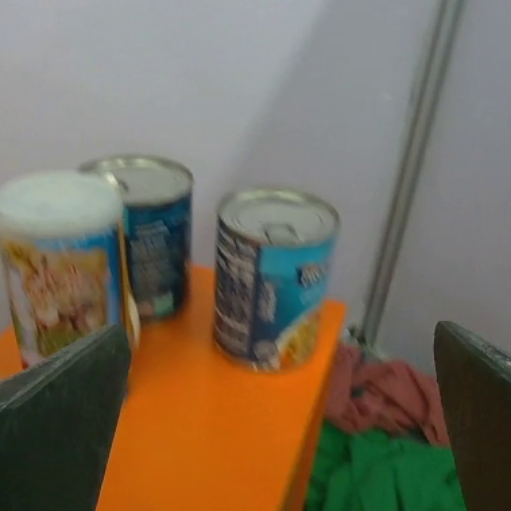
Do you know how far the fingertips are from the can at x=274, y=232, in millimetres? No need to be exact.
Roughly 200 mm.
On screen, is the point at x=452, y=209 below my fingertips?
No.
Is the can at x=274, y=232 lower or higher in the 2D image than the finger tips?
Higher.
